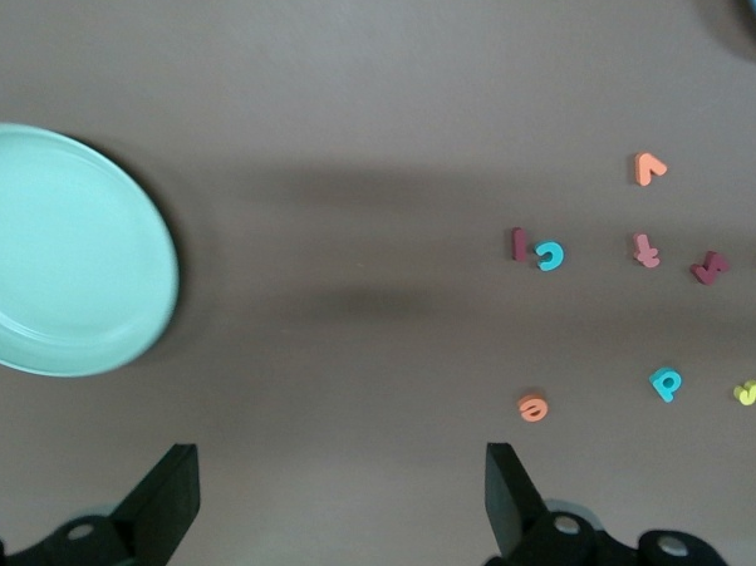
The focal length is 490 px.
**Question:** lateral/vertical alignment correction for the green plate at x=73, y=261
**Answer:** Adjust 22.9 cm left and 5.0 cm up.

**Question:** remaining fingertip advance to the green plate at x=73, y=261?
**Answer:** It's 22.4 cm.

